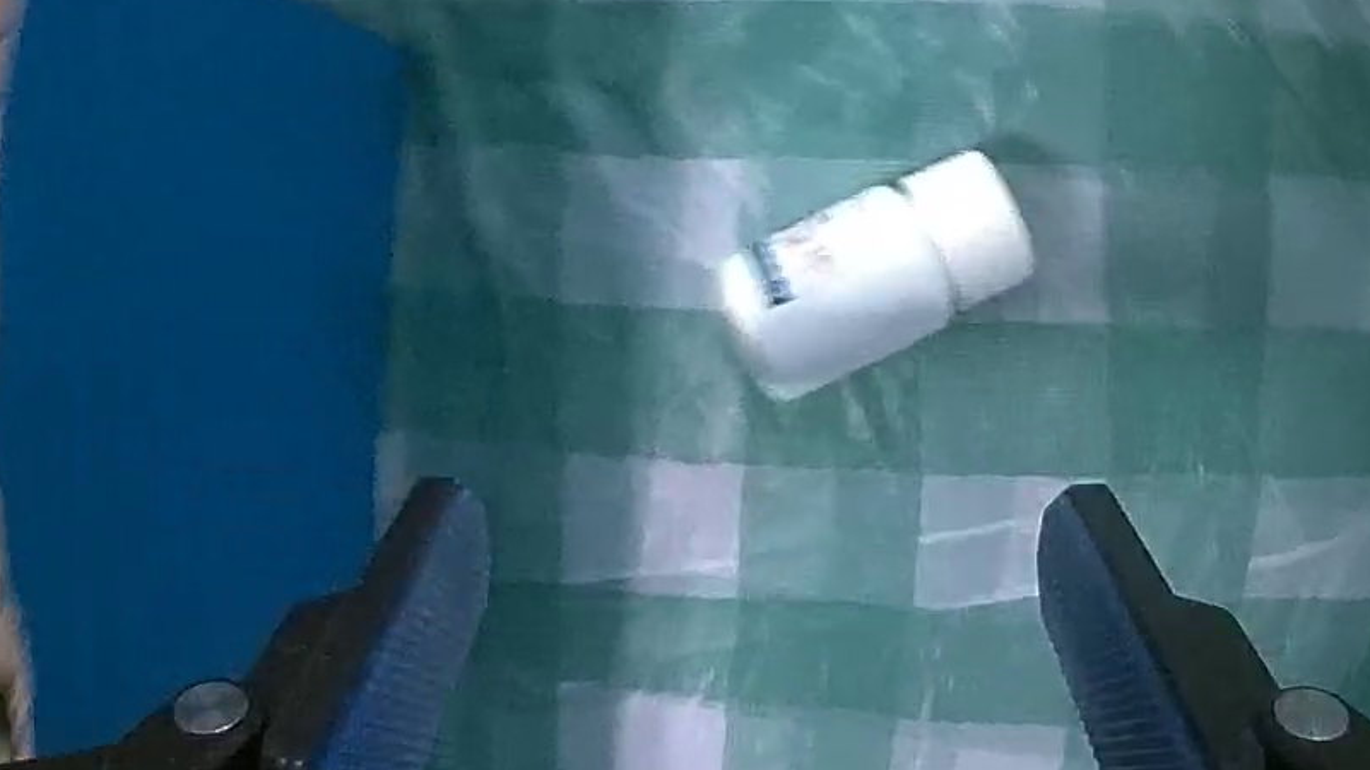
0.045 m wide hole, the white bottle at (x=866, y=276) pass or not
yes

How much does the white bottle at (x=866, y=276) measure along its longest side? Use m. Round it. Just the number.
0.05

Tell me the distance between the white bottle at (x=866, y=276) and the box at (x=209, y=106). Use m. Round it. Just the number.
0.10

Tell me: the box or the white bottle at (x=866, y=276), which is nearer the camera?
box

